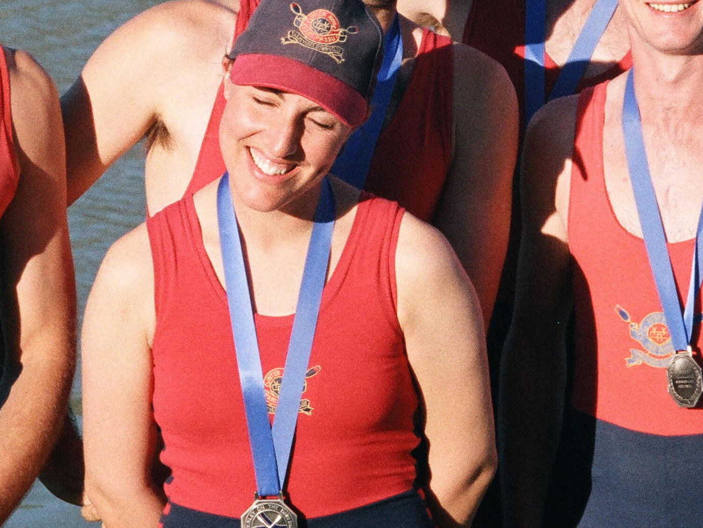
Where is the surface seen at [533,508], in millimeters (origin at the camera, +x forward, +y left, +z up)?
(3791, -403, -539)

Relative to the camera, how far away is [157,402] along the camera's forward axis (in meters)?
3.23

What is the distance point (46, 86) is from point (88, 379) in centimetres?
73

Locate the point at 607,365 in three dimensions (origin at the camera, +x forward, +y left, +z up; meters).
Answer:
(3.65, -0.55, -0.22)

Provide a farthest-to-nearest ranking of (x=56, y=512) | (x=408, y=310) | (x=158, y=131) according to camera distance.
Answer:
(x=56, y=512) → (x=158, y=131) → (x=408, y=310)

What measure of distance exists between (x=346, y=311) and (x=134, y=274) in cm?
41

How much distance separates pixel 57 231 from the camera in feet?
12.1

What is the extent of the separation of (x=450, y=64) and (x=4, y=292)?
1.10 metres

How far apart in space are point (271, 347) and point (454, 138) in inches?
31.3

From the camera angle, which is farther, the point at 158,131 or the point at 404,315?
the point at 158,131

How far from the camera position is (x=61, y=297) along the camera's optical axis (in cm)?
373

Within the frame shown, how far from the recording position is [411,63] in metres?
3.68

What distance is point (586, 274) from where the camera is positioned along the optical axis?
12.0ft

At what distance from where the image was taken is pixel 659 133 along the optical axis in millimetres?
3585

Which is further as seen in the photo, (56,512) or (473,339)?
(56,512)

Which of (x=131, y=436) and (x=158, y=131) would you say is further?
(x=158, y=131)

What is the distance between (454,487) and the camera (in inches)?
132

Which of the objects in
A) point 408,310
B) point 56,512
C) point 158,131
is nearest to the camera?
point 408,310

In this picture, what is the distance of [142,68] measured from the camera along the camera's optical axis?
377 centimetres

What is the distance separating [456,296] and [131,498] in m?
0.76

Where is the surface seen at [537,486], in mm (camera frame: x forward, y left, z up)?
(3788, -410, -490)

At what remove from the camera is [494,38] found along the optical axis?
4248mm

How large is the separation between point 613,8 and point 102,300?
162 centimetres
